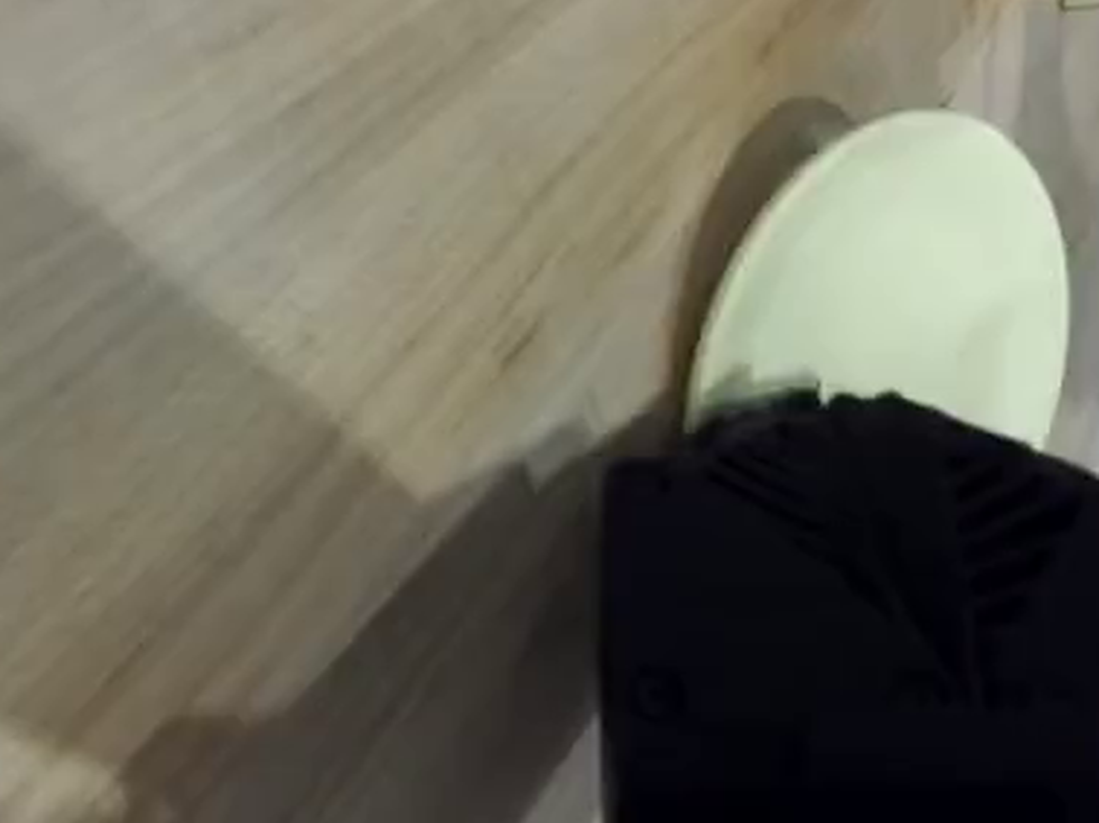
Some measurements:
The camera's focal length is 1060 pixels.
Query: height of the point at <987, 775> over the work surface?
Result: 7.8 cm
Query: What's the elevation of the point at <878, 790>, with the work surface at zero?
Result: 7.2 cm
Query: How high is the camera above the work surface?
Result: 9.8 cm
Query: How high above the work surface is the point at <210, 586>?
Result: 0.0 cm
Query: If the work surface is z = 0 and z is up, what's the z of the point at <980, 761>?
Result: 7.8 cm
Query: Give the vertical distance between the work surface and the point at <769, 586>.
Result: 4.9 cm
